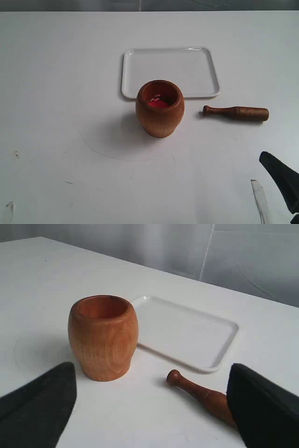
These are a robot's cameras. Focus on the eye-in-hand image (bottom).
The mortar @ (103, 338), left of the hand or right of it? left
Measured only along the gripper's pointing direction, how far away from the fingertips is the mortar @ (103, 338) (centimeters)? roughly 17.4 centimetres
